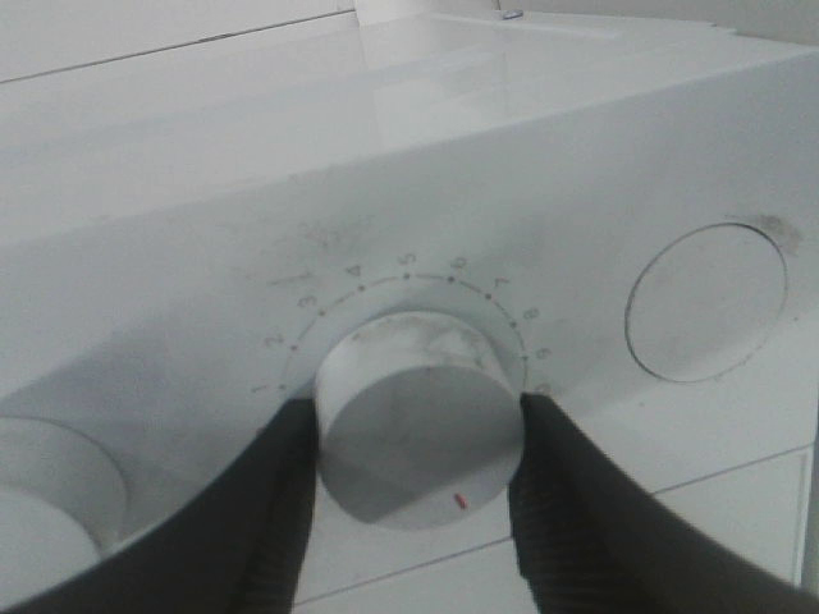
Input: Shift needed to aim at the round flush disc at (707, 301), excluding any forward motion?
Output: right by 0.060 metres, up by 0.022 metres
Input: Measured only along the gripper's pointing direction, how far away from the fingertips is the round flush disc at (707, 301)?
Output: approximately 0.018 metres
